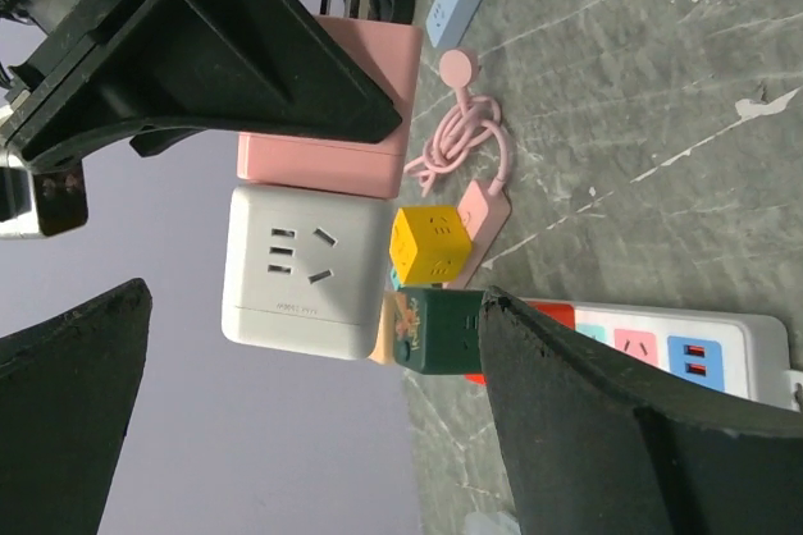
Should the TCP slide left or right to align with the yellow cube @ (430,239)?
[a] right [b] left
a
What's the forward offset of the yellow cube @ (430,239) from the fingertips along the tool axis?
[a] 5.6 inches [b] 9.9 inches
b
